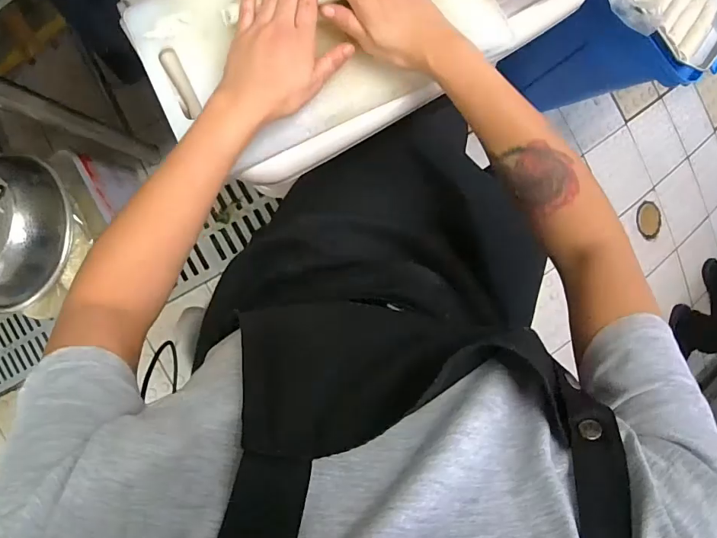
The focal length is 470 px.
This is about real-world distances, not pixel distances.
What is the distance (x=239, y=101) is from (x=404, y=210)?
0.261 meters

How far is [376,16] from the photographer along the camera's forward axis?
379 millimetres

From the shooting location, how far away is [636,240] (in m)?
1.309

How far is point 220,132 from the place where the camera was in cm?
34.3

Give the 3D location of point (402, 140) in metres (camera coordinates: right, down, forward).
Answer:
(0.058, -0.156, 0.568)

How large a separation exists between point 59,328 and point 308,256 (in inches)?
10.50

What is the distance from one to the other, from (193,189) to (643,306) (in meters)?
0.360

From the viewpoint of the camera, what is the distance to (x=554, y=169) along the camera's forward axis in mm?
362

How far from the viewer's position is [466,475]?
0.660 ft

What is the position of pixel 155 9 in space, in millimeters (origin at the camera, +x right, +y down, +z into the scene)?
(-194, -260, 387)

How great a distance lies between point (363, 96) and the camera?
0.438 m

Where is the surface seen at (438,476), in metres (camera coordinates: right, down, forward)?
(0.039, 0.091, 0.192)

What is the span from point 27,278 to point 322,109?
479 millimetres

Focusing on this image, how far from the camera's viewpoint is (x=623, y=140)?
1.255m

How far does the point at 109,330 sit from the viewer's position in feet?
0.975

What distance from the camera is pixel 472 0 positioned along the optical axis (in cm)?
43.1

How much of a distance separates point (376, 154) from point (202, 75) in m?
0.241
